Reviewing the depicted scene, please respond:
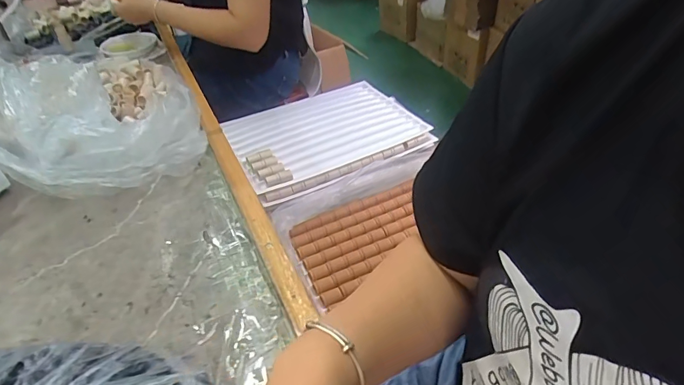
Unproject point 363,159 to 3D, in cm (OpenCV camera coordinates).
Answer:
(4.9, -7.6, 97.5)

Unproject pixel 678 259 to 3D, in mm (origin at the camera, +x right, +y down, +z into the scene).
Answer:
(133, 27, 169)

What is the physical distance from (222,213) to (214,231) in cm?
3.5

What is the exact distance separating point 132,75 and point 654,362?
3.250 ft

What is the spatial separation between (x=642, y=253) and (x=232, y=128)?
3.372 feet

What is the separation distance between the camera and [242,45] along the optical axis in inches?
47.60

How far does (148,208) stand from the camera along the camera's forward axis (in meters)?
0.630

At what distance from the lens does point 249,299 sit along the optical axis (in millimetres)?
494

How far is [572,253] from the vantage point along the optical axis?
0.685 feet

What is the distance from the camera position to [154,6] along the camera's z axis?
1.006 m

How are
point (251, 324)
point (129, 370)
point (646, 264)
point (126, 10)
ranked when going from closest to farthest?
point (646, 264), point (129, 370), point (251, 324), point (126, 10)

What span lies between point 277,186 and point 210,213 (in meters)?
0.293

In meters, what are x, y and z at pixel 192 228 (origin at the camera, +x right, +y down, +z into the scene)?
(-0.209, 0.051, 0.599)

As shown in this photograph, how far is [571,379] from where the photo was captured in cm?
22.5

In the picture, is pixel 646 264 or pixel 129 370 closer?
pixel 646 264

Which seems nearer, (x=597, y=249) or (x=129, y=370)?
(x=597, y=249)

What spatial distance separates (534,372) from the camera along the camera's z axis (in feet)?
0.817

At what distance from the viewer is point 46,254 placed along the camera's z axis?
0.571 metres

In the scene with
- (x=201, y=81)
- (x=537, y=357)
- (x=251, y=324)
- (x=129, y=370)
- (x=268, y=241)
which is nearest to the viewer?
(x=537, y=357)

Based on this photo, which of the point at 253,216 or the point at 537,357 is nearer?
the point at 537,357

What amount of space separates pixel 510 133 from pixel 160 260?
0.472 metres

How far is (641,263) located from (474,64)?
2.352 metres

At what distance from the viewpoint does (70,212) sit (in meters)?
0.627
